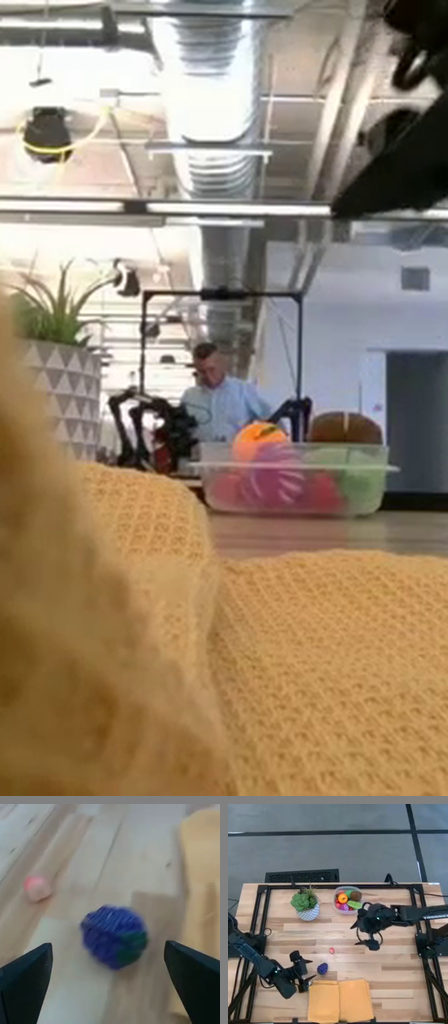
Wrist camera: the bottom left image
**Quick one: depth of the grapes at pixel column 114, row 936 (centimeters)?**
It's roughly 13.8 centimeters from the lens.

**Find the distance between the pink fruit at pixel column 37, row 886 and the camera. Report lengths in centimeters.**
Close to 20.3 centimeters.

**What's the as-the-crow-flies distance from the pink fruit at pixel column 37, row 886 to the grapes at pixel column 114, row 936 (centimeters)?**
Estimated: 11.2 centimeters.

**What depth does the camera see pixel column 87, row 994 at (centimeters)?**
16.0 centimeters.

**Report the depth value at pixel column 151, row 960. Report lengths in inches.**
7.0 inches from the camera.

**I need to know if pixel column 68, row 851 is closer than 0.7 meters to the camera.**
Yep

